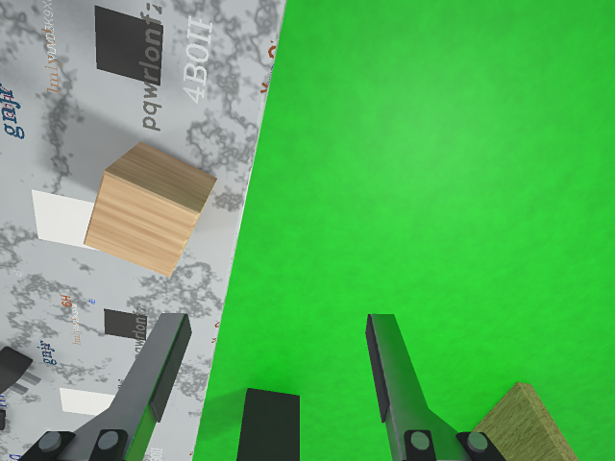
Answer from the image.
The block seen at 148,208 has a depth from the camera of 18.5 cm.
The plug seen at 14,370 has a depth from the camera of 29.9 cm.
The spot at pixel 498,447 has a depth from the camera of 172.1 cm.
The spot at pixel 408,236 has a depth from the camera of 125.2 cm.
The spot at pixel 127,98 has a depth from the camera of 20.3 cm.
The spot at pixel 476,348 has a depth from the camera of 156.9 cm.
